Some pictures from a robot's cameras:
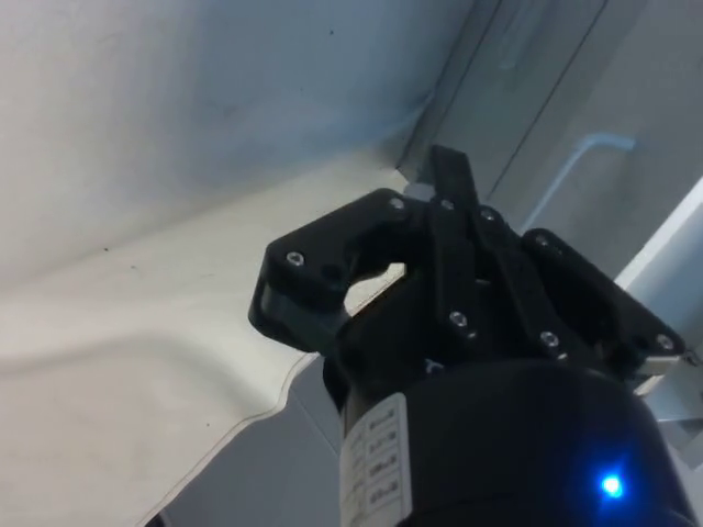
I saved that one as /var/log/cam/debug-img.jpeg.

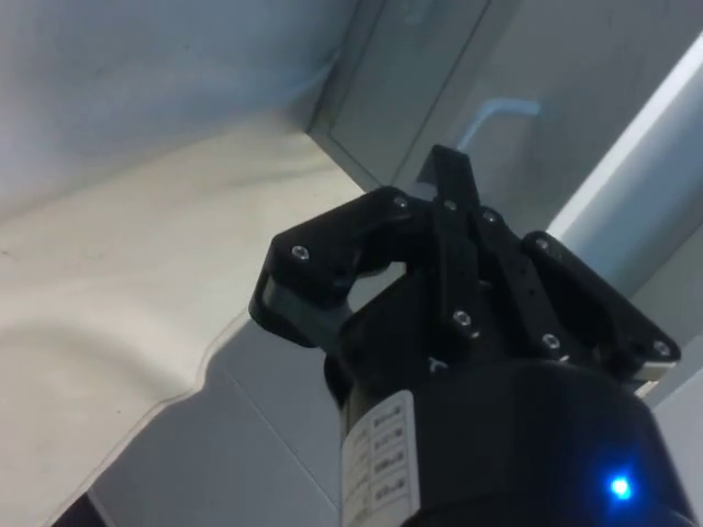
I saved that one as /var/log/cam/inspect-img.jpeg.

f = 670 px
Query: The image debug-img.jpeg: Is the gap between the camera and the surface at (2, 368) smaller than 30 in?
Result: yes
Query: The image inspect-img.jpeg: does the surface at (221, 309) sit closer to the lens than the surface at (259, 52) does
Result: no
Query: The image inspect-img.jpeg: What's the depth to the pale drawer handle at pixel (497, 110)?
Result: 17.4 in
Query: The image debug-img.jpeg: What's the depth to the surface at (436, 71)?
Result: 21.8 in
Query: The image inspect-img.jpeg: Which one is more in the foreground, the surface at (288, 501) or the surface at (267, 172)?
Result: the surface at (267, 172)
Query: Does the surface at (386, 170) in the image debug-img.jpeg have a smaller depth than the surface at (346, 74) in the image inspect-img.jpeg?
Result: no
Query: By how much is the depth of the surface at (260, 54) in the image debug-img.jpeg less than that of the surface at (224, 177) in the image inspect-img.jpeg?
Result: 4.5 in
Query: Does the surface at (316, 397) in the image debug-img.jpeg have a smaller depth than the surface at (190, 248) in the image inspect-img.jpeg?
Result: no
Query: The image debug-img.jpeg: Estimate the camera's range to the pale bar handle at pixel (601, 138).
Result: 18.1 in
